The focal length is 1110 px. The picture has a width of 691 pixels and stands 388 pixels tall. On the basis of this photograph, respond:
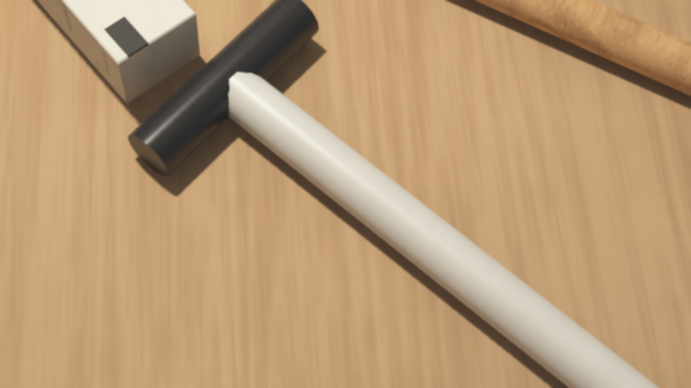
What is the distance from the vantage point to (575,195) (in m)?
0.553

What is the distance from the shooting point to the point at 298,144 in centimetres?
52.8

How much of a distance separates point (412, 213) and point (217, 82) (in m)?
0.114

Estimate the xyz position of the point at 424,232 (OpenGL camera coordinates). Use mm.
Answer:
(36, -18, -512)

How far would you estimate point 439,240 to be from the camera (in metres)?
0.510

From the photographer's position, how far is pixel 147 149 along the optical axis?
525mm

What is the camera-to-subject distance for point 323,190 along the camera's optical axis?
0.533m

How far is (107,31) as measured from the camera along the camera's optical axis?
53.0cm

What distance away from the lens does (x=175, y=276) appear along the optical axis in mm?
521

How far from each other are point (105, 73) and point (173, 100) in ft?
0.152

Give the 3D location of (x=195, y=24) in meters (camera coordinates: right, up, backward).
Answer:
(-0.073, 0.083, -0.545)

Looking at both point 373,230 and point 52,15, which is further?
point 52,15

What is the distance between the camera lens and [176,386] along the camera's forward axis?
500 mm

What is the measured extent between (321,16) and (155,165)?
12.4cm

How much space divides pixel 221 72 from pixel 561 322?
19.9 cm

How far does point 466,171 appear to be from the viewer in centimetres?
55.5

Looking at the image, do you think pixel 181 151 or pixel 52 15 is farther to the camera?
pixel 52 15

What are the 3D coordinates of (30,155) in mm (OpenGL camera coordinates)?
(-154, 19, -543)

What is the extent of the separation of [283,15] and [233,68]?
3.9 centimetres

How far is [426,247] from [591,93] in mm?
137

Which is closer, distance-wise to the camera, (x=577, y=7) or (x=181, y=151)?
(x=181, y=151)
